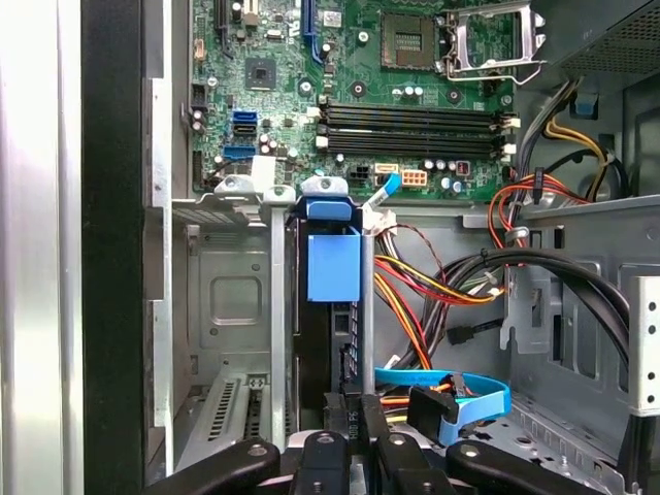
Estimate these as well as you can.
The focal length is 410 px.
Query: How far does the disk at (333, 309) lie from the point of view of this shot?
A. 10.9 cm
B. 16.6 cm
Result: B
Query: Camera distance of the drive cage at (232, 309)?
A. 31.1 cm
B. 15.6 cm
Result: A
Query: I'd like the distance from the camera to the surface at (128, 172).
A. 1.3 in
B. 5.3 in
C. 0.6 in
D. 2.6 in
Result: B
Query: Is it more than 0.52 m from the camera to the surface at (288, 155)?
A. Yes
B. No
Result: B
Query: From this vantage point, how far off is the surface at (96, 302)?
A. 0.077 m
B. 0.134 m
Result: B
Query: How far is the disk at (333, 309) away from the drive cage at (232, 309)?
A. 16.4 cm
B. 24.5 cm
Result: A
